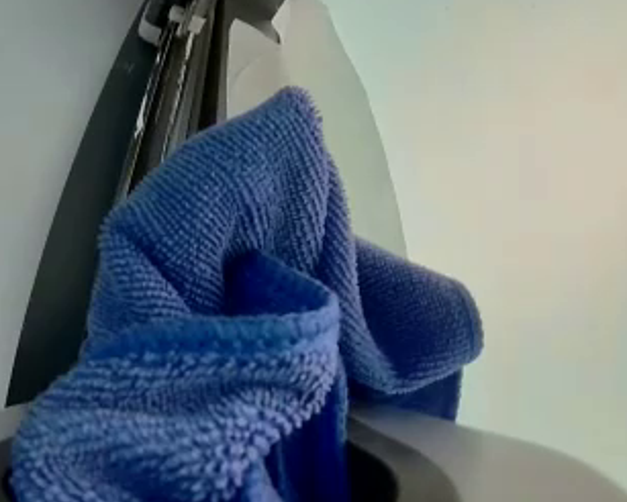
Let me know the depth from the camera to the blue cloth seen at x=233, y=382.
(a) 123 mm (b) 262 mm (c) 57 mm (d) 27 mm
c
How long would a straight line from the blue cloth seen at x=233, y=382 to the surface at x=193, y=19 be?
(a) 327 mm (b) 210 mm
b
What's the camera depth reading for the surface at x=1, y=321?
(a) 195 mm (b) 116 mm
b
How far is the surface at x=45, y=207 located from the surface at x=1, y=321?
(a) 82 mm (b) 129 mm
a
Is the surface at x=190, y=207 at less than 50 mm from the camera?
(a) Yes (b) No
b
